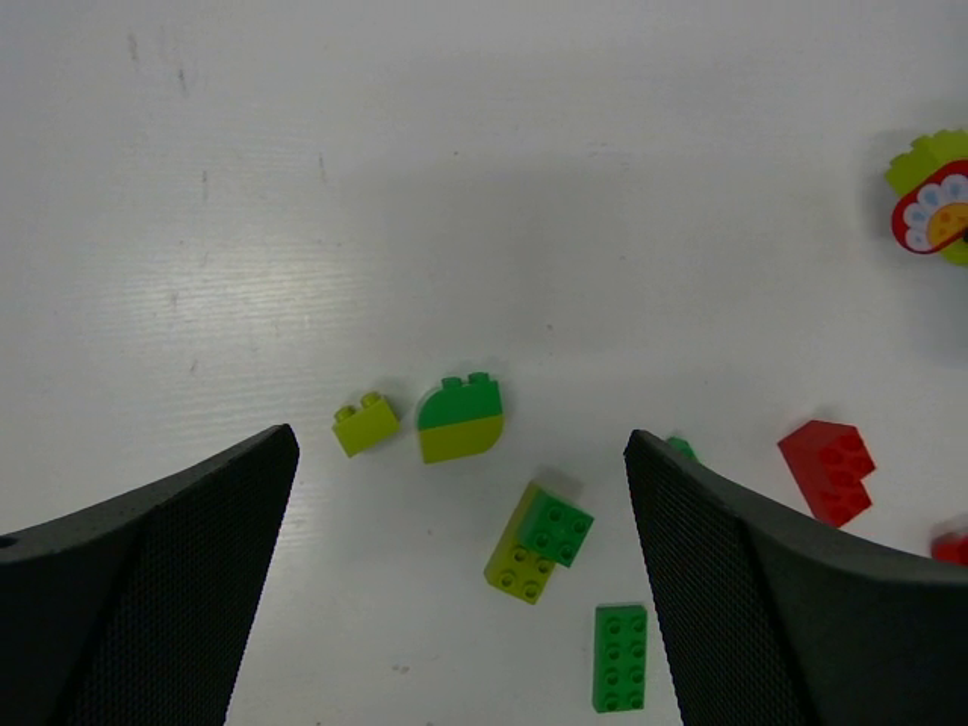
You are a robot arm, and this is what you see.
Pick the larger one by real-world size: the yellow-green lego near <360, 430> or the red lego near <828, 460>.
red lego
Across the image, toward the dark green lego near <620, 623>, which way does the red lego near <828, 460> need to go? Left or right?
left
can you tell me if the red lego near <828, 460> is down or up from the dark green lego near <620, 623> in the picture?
up
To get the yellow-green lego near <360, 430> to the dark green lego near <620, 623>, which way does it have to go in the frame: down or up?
down
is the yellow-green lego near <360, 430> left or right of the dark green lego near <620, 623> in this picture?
left
